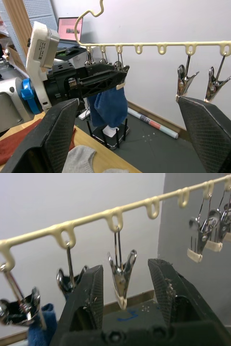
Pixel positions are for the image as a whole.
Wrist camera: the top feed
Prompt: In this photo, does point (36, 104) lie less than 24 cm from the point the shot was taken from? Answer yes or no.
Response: Yes

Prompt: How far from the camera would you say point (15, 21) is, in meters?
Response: Roughly 0.406 m.

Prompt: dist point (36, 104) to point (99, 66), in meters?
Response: My estimate is 0.102 m.

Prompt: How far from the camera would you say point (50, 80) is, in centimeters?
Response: The depth is 17.4 cm.

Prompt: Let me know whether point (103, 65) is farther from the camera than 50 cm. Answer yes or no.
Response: No

